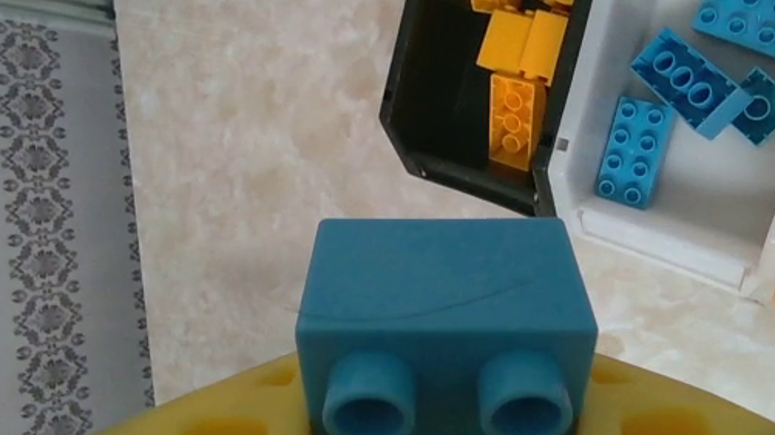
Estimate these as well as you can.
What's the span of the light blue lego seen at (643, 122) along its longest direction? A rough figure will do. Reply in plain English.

I make the light blue lego seen at (643, 122) about 6cm.

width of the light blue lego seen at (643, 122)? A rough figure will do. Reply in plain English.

I'd say 3cm.

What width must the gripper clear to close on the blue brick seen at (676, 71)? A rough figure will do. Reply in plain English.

It measures about 3cm.

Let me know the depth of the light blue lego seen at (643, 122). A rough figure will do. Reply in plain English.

36cm.

